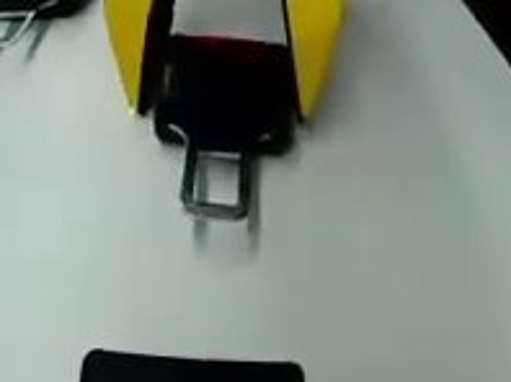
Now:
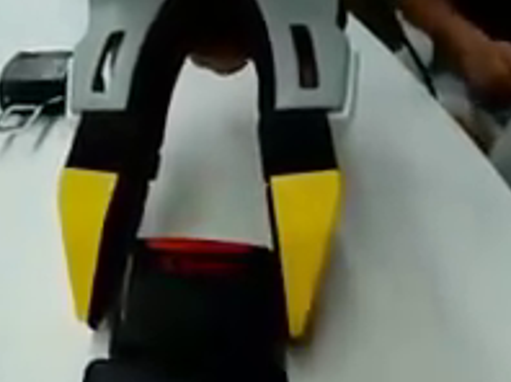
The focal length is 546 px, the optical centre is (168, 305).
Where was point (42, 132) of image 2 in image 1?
[35, 40]
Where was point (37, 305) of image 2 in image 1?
[32, 259]
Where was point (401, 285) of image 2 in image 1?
[428, 238]
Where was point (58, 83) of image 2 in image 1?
out of view
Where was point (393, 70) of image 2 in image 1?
out of view
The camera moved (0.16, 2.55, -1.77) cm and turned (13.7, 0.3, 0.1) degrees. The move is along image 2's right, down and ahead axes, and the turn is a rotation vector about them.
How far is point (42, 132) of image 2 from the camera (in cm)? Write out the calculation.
Same point in image 1: (35, 40)
Lens distortion: too large to triangulate
Depth ~ 27.1 cm
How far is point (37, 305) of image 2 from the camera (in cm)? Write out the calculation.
Same point in image 1: (32, 259)
Lens distortion: small
With the camera's turn undone = (32, 259) rotated by (-13.7, -0.3, -0.1) degrees = (28, 391)
Parallax in y = 391 - 305 = 86 px
Pixels from centre = 391 - 305 = 86 px
Depth = (focal length * move down - pixels from centre * move ahead) / parallax = (546 * 2.55 - 86 * (-1.77)) / 86 = (1392.3 - (-152.22)) / 86 = 1544.52 / 86 = 18.0 cm
